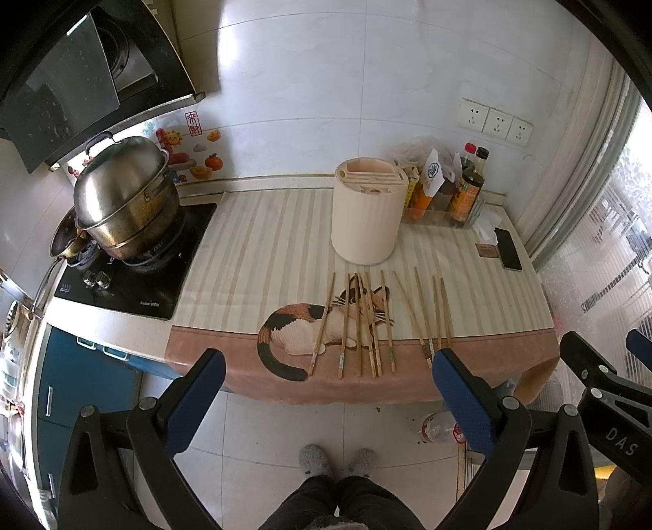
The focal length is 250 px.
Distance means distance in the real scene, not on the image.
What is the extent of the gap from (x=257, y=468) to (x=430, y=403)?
2.980ft

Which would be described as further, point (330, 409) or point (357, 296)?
point (330, 409)

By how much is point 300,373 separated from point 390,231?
1.089ft

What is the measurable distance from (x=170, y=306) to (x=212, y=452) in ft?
3.031

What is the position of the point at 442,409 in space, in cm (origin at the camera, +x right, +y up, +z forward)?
(57.6, -66.9, 104.2)

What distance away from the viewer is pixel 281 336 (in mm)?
478

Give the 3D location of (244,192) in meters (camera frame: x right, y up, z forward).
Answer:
(-0.264, 0.268, 0.725)

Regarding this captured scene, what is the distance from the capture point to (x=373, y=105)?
1.670 ft

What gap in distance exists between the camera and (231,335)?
18.72 inches

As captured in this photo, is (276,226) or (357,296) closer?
(357,296)

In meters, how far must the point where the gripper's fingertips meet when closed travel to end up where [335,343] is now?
0.354

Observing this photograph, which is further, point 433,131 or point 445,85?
point 433,131

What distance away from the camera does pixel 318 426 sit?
1020 mm

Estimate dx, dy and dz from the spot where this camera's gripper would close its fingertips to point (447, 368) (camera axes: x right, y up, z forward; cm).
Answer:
(5.3, -0.6, -3.4)

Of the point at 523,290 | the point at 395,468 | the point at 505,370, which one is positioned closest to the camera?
the point at 505,370

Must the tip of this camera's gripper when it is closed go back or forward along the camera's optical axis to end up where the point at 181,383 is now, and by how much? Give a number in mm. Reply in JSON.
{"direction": "back", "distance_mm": 51}

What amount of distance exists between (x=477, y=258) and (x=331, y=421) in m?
0.937

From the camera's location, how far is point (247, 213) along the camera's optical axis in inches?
26.44

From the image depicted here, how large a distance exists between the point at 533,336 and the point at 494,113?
0.594m

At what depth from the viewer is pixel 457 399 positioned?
84mm

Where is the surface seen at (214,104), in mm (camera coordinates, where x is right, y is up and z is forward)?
(-298, 452, 486)

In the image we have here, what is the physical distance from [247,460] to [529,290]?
1.317 meters

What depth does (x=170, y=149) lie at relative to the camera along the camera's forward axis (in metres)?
0.586

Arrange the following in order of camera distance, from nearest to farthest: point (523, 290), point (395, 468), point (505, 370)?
point (505, 370)
point (523, 290)
point (395, 468)

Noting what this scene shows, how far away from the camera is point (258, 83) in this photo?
0.453 m

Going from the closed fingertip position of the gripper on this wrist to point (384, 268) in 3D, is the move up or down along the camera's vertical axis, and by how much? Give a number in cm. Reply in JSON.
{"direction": "up", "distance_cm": 5.6}

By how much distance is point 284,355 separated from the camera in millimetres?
457
